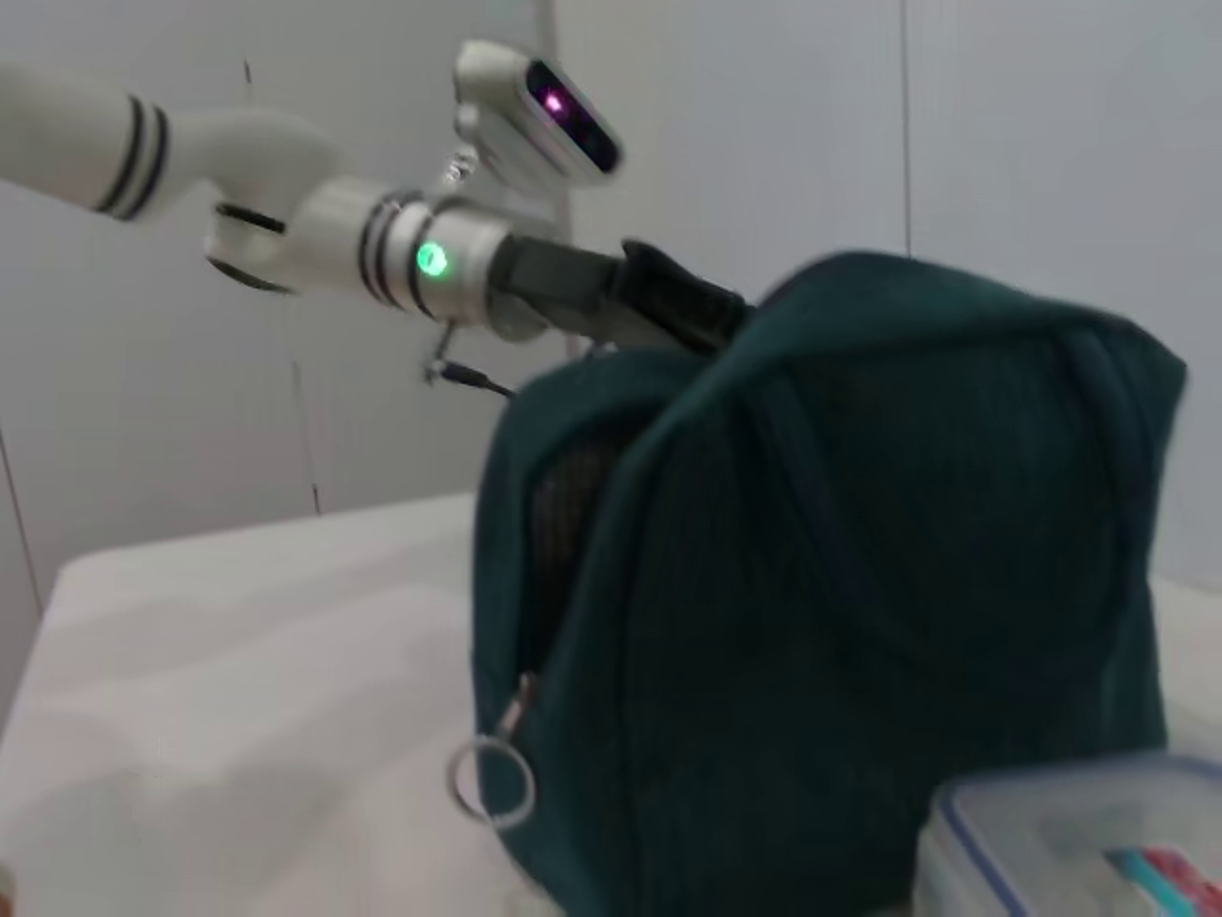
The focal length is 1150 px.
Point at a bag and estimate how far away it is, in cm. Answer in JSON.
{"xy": [812, 574], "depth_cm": 33.9}
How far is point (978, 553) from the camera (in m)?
0.36
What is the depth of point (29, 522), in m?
1.30
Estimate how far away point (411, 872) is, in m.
0.44
